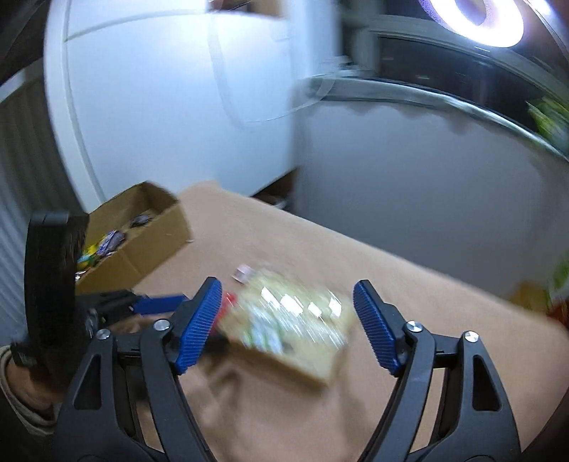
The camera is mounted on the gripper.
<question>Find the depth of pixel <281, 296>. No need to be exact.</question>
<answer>18 centimetres.</answer>
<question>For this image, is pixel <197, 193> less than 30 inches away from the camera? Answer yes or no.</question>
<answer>Yes.</answer>
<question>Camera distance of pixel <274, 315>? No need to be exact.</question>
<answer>17 centimetres.</answer>
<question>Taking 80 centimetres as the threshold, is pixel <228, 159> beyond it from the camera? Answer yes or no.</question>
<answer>No.</answer>
